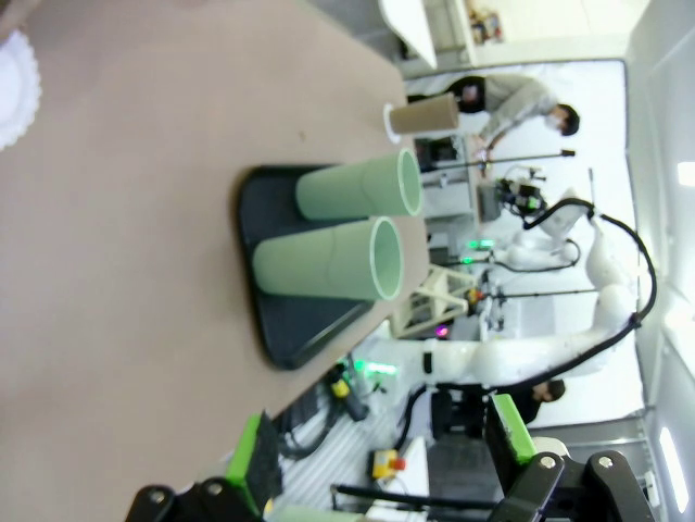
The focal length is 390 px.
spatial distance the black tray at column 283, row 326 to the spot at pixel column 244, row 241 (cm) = 12.9
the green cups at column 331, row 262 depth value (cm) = 40.1
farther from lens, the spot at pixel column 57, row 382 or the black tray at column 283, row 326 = black tray at column 283, row 326
